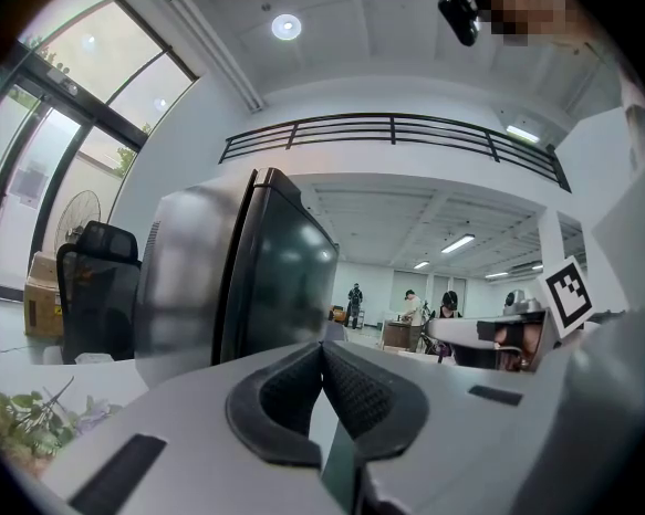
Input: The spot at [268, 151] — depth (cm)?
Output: Close to 241.8 centimetres.
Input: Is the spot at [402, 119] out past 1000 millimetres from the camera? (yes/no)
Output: Yes.
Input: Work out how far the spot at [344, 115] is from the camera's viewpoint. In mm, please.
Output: Somewhere near 2172 millimetres.
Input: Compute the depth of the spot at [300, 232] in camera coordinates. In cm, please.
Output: Around 28.6 centimetres.
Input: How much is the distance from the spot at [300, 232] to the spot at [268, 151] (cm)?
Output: Approximately 286.1 centimetres.
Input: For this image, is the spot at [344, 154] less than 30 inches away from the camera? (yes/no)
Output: No.
